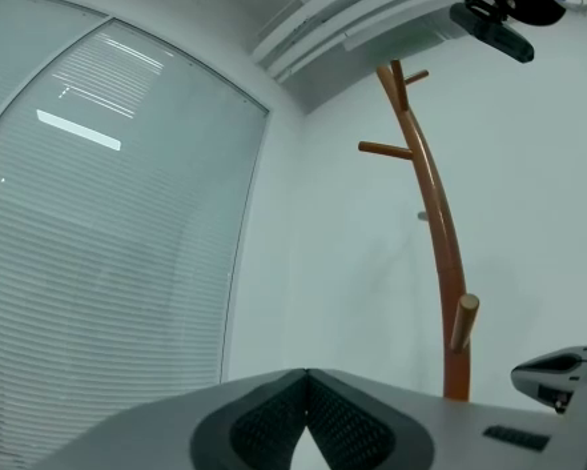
What margin of depth does point column 225, row 205 have over the coat rack at column 445, row 253 (metres)?
0.496 metres.
What is the distance between the camera and point column 208, row 282 (metres)?
0.588 metres.
Tell me the distance from the viewpoint to point column 435, row 372. (in metres)
0.379 metres.
What's the distance to point column 349, row 413 from the camera position (metres)?
0.058 metres.
